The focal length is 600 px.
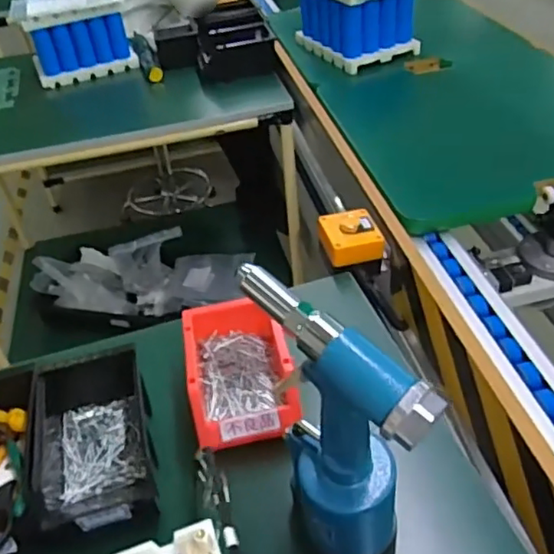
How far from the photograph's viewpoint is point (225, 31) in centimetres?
152.3

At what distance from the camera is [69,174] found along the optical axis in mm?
2618

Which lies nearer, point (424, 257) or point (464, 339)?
point (464, 339)

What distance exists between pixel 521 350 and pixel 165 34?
1.306m

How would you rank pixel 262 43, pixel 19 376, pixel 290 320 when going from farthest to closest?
1. pixel 262 43
2. pixel 19 376
3. pixel 290 320

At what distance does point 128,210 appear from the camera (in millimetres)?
2509

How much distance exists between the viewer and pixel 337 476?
18.50 inches

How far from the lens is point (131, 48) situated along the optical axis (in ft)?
5.247

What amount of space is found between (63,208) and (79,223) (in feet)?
0.305

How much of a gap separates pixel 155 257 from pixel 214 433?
1.266 m

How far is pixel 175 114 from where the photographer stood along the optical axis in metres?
1.566

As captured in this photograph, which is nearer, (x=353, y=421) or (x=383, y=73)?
(x=353, y=421)

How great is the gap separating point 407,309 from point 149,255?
1108 mm

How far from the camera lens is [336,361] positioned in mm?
386

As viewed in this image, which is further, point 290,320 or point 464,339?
point 464,339

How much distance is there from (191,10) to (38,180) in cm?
122.8

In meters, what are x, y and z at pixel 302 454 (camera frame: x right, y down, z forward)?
(0.021, 0.145, 0.499)

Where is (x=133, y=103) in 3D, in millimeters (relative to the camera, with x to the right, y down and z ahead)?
(-365, -442, 1532)

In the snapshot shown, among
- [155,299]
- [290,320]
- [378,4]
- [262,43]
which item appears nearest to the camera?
[290,320]

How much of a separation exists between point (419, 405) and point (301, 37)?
4.158 feet

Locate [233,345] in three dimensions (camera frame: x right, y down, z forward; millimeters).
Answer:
(-50, 79, 698)

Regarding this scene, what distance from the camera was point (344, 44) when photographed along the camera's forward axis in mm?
1319

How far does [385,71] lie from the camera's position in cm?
135.4
